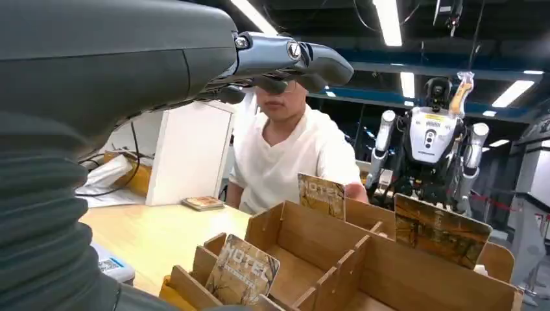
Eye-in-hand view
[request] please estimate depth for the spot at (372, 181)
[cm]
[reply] 198.5 centimetres.
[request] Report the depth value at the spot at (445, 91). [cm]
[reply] 177.6 centimetres.
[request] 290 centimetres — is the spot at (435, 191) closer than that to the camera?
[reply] Yep.
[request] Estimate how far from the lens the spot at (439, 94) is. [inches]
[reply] 70.2 inches.
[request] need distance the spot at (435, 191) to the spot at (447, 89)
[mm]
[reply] 662 millimetres.
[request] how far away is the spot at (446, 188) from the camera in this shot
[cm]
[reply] 177.8 centimetres.
